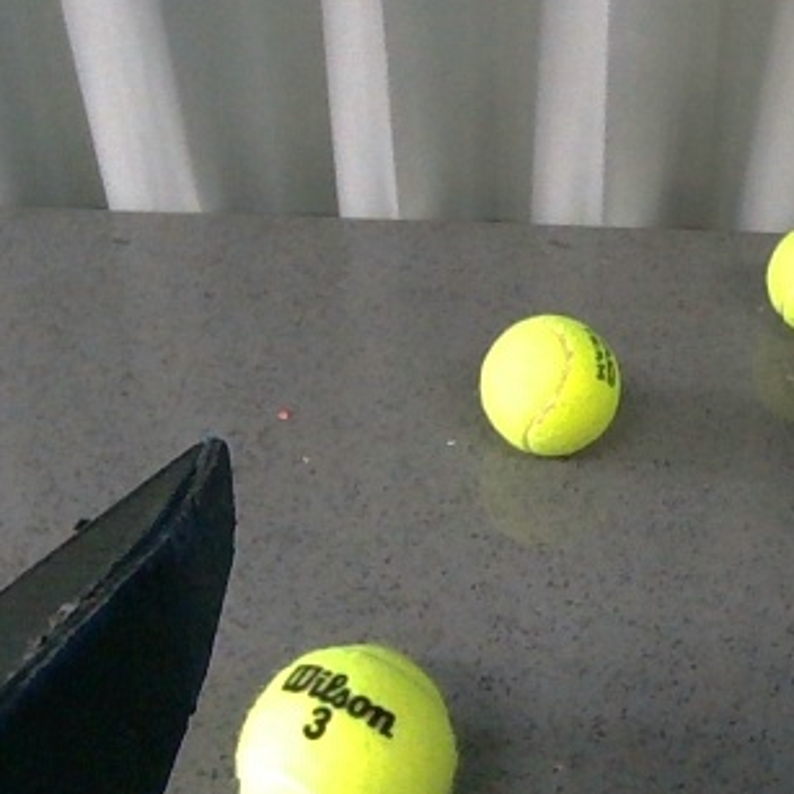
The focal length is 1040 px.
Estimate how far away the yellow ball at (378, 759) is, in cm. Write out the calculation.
Real size: about 6.7 cm
Edge pixels: (236, 759), (456, 759)
Size in the image = 456 - 236 = 220 px
Distance from the camera = focal length * real size / size in the image = 1040 * 6.7 / 220 = 31.7 cm
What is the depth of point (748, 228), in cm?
72.5
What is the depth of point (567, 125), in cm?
67.4
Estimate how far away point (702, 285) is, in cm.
65.4
